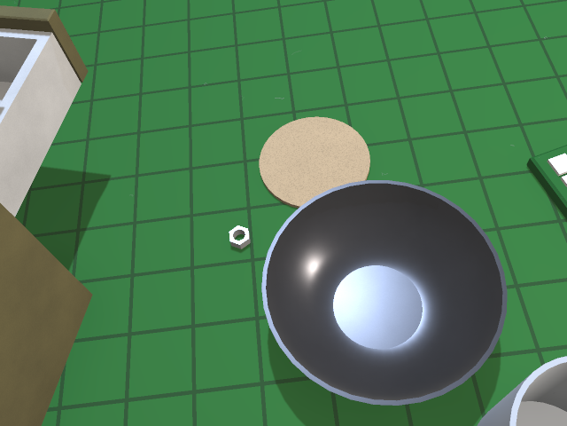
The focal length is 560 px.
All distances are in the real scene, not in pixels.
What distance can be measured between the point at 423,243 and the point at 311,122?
0.533 feet

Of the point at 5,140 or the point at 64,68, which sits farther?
the point at 64,68

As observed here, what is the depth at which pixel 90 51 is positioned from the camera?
23.79 inches

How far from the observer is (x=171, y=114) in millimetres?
548

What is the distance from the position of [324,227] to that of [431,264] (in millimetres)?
88

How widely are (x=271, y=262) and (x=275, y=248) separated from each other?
11 mm

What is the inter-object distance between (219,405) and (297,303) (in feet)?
0.301

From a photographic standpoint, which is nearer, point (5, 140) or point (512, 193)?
point (5, 140)

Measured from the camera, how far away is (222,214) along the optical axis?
48.5 cm

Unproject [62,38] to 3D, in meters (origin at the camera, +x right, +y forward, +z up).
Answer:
(-0.162, 0.410, 0.128)

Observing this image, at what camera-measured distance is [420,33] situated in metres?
0.575

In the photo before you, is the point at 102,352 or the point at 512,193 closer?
the point at 102,352

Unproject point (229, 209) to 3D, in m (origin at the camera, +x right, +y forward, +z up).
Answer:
(-0.047, 0.488, 0.003)

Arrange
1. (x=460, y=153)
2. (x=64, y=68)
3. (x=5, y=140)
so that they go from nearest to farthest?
(x=5, y=140) → (x=64, y=68) → (x=460, y=153)

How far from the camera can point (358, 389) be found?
0.372 meters

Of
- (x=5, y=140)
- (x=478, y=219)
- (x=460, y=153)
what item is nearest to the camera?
(x=5, y=140)

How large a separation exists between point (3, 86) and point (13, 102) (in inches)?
3.71

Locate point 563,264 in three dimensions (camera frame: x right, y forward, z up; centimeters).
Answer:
(21.8, 43.5, -4.0)

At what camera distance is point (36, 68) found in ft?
1.277

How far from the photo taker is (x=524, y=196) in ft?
1.536

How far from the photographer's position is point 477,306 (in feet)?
1.298

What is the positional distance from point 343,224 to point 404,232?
4.8 cm

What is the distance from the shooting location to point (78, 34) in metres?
0.621
